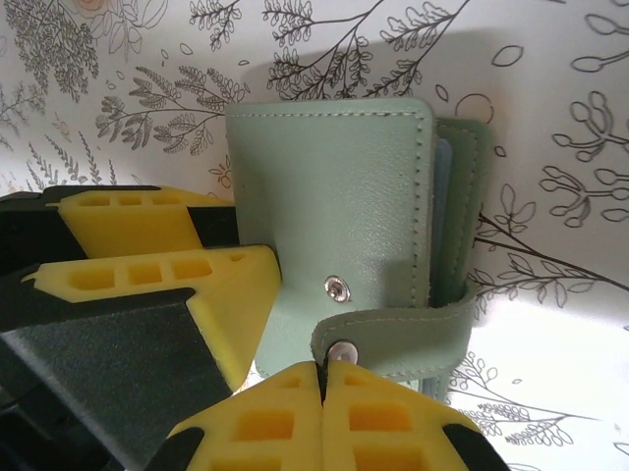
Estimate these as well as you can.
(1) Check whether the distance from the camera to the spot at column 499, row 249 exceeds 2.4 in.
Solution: Yep.
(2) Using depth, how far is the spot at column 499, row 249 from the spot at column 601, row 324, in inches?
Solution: 1.2
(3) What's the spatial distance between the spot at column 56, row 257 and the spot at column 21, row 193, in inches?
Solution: 1.0
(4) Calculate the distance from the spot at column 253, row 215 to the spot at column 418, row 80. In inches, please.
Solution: 2.6
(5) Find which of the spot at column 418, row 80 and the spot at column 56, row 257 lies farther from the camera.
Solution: spot at column 56, row 257
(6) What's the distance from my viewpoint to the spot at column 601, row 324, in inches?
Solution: 3.7
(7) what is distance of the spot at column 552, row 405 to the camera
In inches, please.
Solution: 4.3
